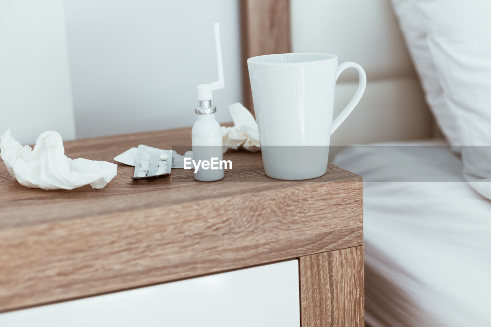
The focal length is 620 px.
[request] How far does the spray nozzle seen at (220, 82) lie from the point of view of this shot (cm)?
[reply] 55.3 cm.
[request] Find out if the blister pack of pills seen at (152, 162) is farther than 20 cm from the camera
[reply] Yes
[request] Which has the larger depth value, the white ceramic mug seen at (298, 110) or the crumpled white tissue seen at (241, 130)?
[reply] The farther one is the crumpled white tissue.
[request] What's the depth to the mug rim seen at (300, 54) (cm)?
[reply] That's 55.8 cm.
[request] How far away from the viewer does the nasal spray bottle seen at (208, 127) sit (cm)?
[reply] 52.8 cm.
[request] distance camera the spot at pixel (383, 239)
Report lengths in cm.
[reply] Looks like 65.5 cm.
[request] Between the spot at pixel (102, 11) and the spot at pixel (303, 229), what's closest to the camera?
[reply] Looks like the spot at pixel (303, 229).
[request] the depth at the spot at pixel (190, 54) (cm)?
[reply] 85.4 cm or so.
